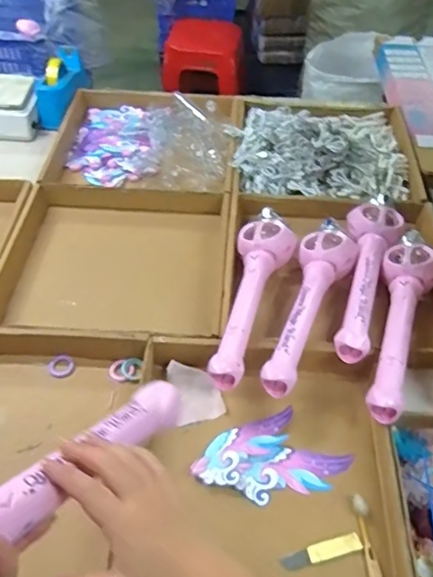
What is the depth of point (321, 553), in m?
0.660
